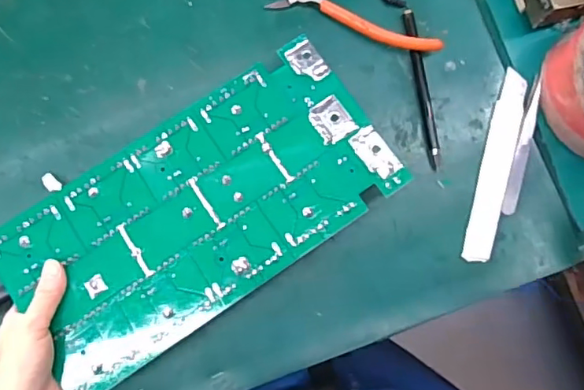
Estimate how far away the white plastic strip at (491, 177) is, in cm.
43.2
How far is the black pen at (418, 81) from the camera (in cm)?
44.5
